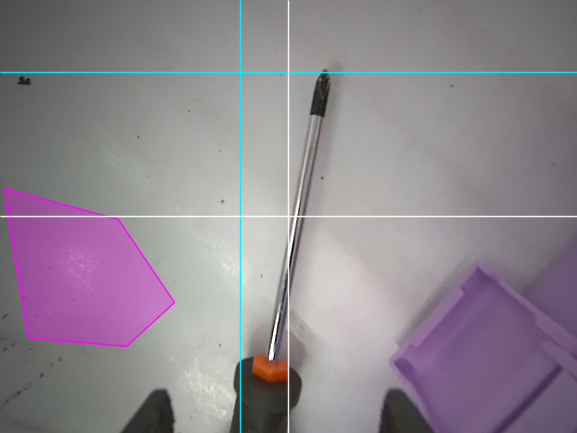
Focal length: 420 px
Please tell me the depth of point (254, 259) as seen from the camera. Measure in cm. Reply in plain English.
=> Roughly 16.5 cm from the viewpoint.
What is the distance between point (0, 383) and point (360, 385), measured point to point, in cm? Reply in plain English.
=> Approximately 15.2 cm.
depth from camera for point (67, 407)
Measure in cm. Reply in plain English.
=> Roughly 18.1 cm.
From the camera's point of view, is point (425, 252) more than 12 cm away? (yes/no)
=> yes
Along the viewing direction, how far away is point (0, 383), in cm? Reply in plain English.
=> It's roughly 18.2 cm from the lens.
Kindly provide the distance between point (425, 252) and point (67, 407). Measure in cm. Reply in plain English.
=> Close to 15.8 cm.
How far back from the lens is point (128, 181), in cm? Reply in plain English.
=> 16.4 cm or so.
